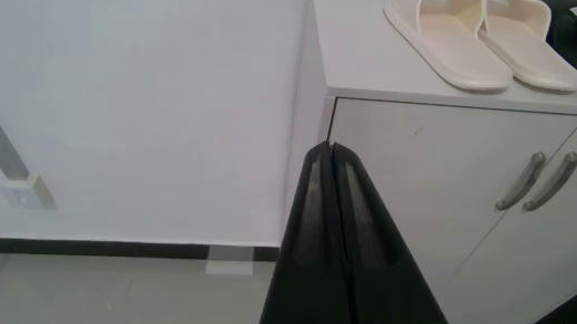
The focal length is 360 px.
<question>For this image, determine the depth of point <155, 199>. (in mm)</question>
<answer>About 726 mm.</answer>
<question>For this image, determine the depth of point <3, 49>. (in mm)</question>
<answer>About 513 mm.</answer>
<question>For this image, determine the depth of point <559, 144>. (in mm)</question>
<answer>About 320 mm.</answer>
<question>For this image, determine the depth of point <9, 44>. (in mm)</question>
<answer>About 508 mm.</answer>
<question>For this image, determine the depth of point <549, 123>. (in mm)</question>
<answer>About 301 mm.</answer>
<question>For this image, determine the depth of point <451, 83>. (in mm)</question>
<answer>About 284 mm.</answer>
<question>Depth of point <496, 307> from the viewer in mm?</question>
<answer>About 570 mm.</answer>
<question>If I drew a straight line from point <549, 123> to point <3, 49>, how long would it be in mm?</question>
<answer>About 666 mm.</answer>
